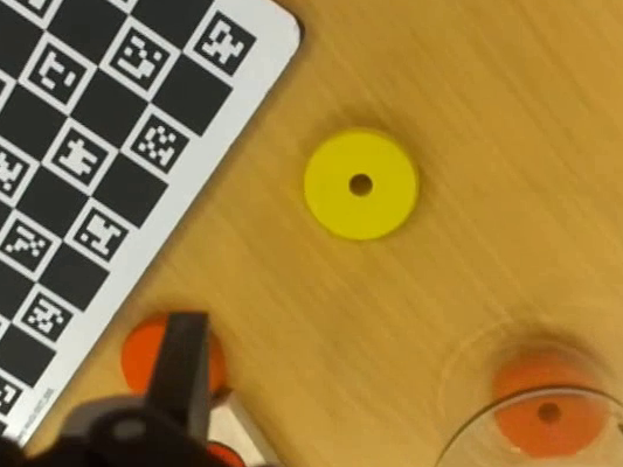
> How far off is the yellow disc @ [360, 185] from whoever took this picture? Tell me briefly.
In camera coordinates, the yellow disc @ [360, 185] has a depth of 0.280 m.
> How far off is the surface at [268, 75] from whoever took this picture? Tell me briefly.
In camera coordinates, the surface at [268, 75] has a depth of 0.270 m.
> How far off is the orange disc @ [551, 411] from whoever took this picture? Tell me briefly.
In camera coordinates, the orange disc @ [551, 411] has a depth of 0.247 m.
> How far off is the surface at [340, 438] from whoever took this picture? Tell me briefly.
In camera coordinates, the surface at [340, 438] has a depth of 0.317 m.
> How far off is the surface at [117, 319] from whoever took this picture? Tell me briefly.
In camera coordinates, the surface at [117, 319] has a depth of 0.312 m.
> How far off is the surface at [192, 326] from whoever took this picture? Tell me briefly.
In camera coordinates, the surface at [192, 326] has a depth of 0.149 m.
